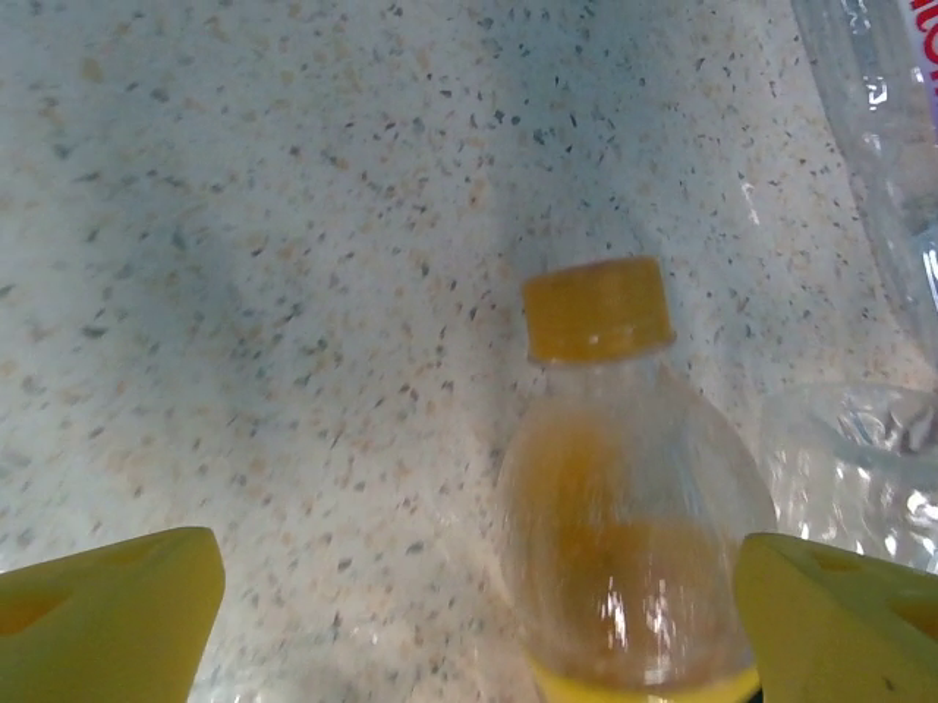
Tell me if the tool tip is pointed at the orange-capped bottle at column 630, row 498 with no more than 0.042 m of miss. Format: JSON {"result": true}
How far ahead, along the approach direction, is the orange-capped bottle at column 630, row 498 from the gripper fingers? In metres, please. Round it. Format: JSON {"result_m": 0.02}
